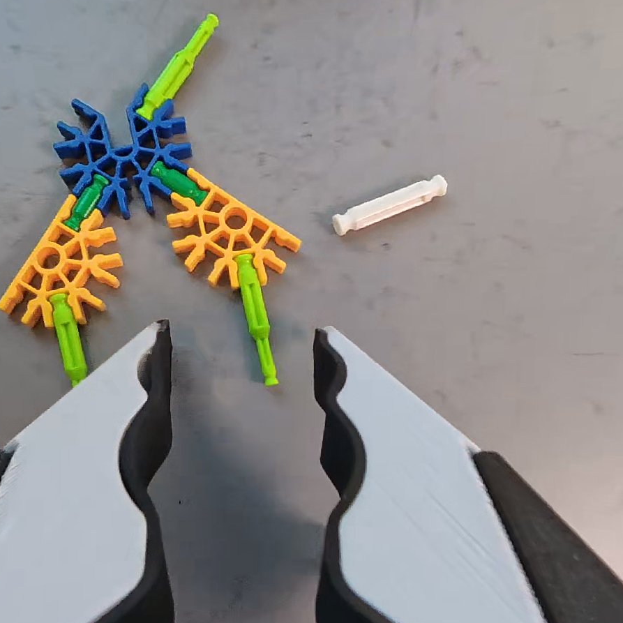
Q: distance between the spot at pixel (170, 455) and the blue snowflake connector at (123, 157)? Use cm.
8.4 cm.

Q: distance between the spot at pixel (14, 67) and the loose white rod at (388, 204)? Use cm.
11.6 cm.

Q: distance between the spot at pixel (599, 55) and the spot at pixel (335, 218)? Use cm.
9.7 cm.

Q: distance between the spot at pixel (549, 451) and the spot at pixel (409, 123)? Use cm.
10.3 cm.

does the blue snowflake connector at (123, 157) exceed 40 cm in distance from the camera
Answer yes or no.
No.

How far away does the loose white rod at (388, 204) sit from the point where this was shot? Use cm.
16.9 cm.

